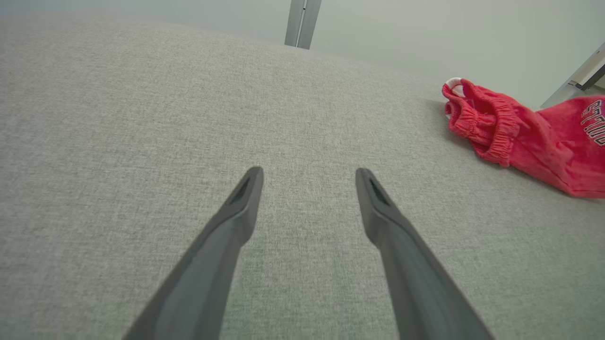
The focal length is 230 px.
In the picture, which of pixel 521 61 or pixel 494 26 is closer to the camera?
pixel 494 26

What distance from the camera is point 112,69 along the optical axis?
0.688 feet

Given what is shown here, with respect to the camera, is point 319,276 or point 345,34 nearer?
point 319,276

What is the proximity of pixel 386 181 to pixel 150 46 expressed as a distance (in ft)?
0.952

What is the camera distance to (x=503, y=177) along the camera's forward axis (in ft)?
0.761

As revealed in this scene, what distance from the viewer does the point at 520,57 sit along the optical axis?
714 mm

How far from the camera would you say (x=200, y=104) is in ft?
0.657

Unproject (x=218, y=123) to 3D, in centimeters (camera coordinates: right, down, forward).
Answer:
(-6.9, -3.1, 18.9)

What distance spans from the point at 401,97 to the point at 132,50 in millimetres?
321

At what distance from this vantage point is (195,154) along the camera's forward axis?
16.4cm

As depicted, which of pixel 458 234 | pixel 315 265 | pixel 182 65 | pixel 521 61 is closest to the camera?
pixel 315 265

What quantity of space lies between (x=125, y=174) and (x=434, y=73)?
85.3 centimetres

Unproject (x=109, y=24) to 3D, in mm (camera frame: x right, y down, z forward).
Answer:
(-243, -172, 276)

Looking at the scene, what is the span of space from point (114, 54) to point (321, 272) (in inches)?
11.29

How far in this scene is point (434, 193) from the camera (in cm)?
19.3

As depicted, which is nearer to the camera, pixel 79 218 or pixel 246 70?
pixel 79 218

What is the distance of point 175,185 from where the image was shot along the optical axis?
0.145 m

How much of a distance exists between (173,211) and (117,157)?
0.190 ft

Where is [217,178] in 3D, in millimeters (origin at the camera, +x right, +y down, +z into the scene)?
(-58, 12, 156)

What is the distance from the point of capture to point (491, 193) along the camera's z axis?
0.210m

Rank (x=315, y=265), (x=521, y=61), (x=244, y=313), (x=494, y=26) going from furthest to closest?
1. (x=521, y=61)
2. (x=494, y=26)
3. (x=315, y=265)
4. (x=244, y=313)

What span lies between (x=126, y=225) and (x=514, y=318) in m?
0.249

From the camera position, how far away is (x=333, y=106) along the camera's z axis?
24.4 centimetres
